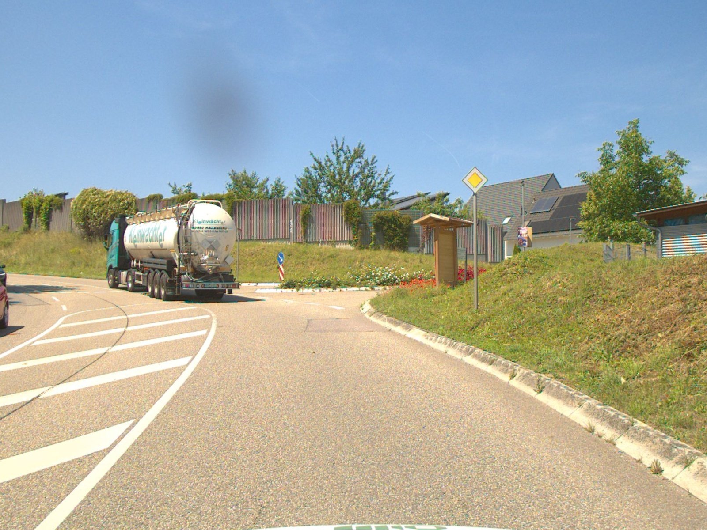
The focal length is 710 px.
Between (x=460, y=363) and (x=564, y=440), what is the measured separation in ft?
14.8

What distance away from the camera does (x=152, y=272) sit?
33156 millimetres

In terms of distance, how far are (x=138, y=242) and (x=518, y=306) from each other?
81.9 feet

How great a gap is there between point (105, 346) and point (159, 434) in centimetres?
770

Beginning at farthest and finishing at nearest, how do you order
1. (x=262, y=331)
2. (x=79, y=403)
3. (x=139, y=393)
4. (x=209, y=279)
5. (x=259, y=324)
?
1. (x=209, y=279)
2. (x=259, y=324)
3. (x=262, y=331)
4. (x=139, y=393)
5. (x=79, y=403)

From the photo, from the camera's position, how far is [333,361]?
36.1 feet

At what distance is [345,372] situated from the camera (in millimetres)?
9828

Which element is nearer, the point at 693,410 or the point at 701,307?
the point at 693,410

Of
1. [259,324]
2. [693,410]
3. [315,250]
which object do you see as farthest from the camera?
[315,250]

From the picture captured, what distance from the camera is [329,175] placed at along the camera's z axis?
57.3 meters

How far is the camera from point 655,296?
9.75 meters

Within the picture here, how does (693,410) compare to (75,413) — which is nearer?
(693,410)

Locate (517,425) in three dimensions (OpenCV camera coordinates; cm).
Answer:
(151, 142, 661)

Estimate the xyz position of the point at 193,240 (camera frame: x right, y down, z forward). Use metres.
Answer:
(-6.07, -0.91, 26.99)

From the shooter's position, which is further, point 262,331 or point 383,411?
point 262,331

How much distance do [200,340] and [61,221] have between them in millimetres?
65034

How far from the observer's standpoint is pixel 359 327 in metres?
16.4

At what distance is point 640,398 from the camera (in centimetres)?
673

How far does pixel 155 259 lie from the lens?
101 feet

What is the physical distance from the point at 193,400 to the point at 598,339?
5273mm

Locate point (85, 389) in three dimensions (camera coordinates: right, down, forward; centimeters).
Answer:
(-325, 144, 866)

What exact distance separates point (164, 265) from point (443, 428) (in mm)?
24612

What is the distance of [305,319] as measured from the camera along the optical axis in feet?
61.1
